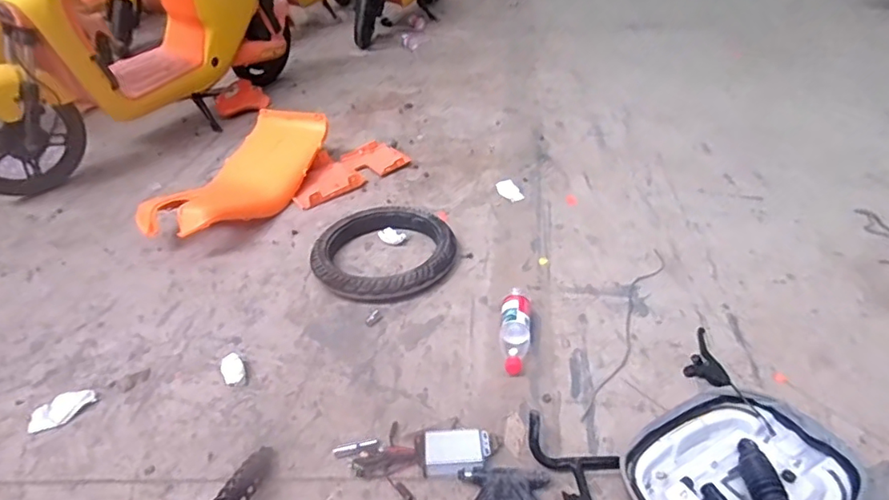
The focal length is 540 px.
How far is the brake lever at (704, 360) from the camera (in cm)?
112.3
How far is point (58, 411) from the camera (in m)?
1.094
